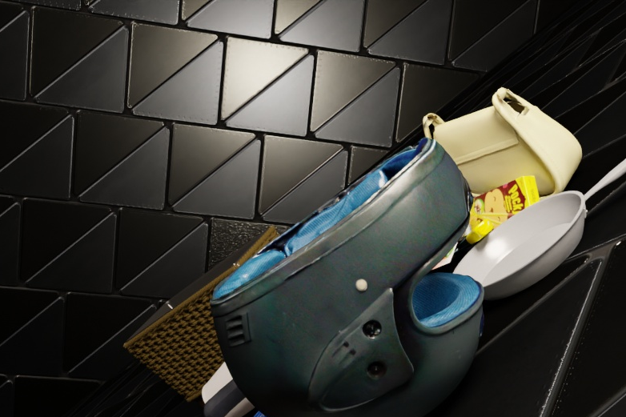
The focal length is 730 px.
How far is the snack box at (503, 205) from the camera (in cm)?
111.9
